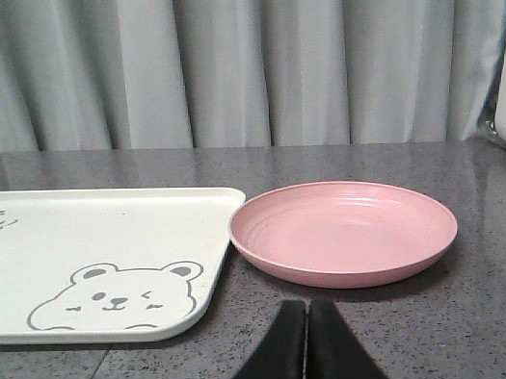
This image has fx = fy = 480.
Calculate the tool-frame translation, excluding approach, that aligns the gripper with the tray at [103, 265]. left by 17.0 cm, down by 11.2 cm
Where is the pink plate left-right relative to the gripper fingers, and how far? right by 2.7 cm
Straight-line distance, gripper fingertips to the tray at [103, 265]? 33.2 cm
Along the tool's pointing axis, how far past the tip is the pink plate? 30.3 cm
